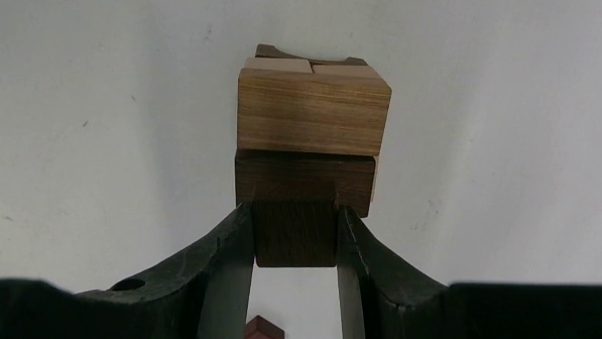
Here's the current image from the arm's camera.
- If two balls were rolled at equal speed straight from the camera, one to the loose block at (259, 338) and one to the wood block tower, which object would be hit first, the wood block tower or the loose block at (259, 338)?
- the wood block tower
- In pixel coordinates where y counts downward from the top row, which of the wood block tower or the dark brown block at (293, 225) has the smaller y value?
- the wood block tower
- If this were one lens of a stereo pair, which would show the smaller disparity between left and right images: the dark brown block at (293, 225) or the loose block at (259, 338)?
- the loose block
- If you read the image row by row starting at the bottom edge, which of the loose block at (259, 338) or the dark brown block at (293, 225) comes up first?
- the loose block
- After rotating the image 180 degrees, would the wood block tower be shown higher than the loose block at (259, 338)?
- no
